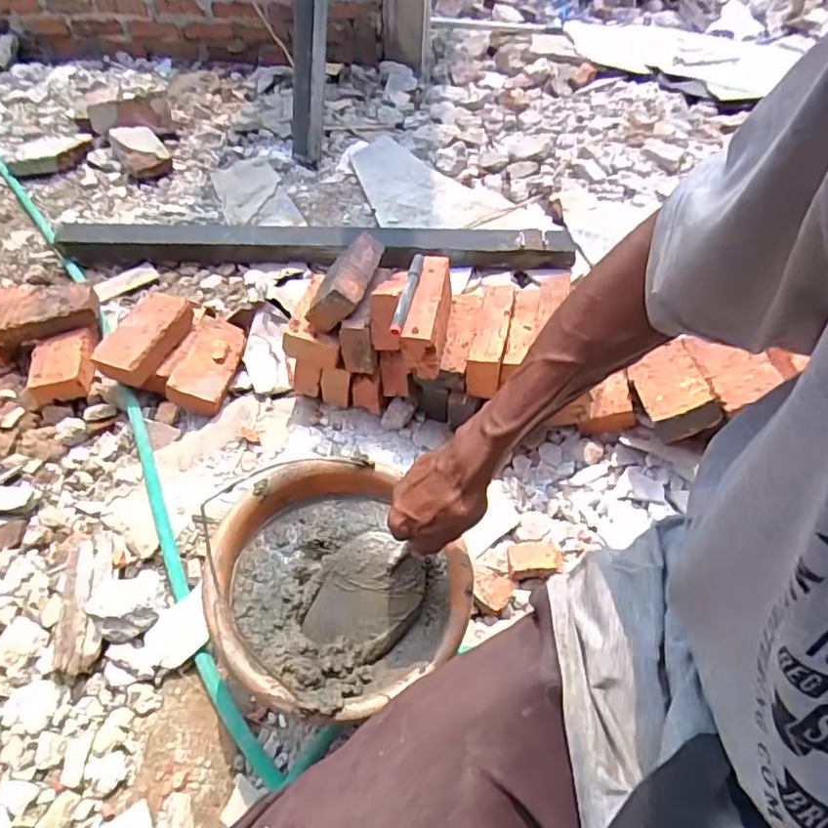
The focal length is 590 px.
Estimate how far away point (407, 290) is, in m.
0.761
